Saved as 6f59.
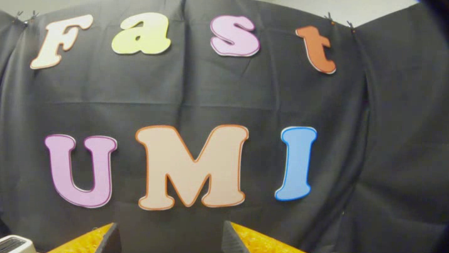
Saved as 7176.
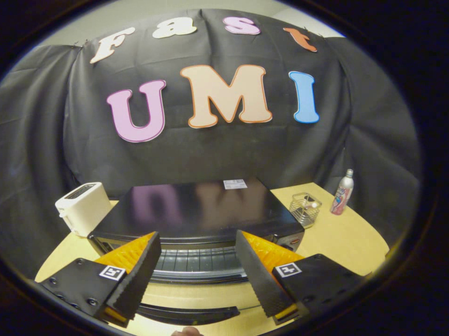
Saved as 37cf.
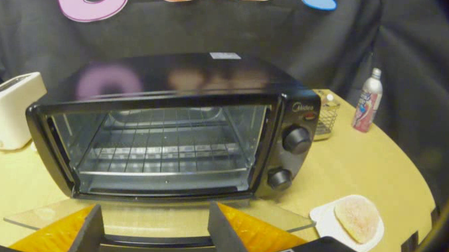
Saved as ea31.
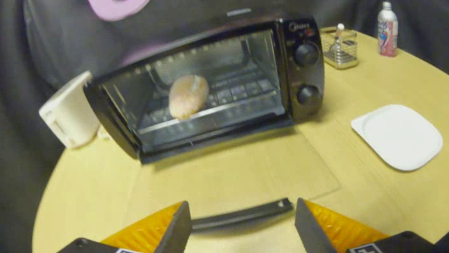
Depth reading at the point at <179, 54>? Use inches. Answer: Roughly 9.5 inches from the viewpoint.
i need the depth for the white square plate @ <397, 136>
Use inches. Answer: It's about 9.6 inches away.
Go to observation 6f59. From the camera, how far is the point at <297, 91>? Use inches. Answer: Roughly 28.7 inches.
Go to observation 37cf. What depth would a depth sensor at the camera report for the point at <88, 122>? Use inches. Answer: About 11.5 inches.
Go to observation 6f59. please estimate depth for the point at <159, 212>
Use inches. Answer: The point at <159, 212> sits about 22.9 inches away.
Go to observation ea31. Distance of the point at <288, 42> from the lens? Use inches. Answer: Roughly 9.4 inches.
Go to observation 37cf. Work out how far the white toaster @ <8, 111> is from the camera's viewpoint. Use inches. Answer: Roughly 11.6 inches from the viewpoint.
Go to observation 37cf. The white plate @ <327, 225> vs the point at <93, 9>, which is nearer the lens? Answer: The white plate @ <327, 225> sits closer.
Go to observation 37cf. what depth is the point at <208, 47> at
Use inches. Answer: Somewhere near 25.2 inches.
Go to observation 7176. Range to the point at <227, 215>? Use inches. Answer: The depth is 8.6 inches.
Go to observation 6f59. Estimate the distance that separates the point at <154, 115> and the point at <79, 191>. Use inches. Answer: Estimated: 15.5 inches.
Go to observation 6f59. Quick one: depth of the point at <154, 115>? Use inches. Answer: That's 23.9 inches.
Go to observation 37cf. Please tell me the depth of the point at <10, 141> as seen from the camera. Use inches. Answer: That's 12.6 inches.
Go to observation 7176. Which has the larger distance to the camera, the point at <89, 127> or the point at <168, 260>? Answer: The point at <89, 127> lies farther out.
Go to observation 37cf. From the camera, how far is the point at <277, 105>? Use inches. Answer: That's 8.8 inches.
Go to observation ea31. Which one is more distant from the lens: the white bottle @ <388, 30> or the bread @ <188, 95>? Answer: The white bottle lies farther out.
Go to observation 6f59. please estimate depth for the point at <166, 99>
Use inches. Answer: I'd estimate 24.4 inches.
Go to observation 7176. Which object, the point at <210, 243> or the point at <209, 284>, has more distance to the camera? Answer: The point at <209, 284> is more distant.
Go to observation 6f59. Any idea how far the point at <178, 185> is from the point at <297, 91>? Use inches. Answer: roughly 22.0 inches
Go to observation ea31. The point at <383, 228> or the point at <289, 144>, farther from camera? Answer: the point at <289, 144>
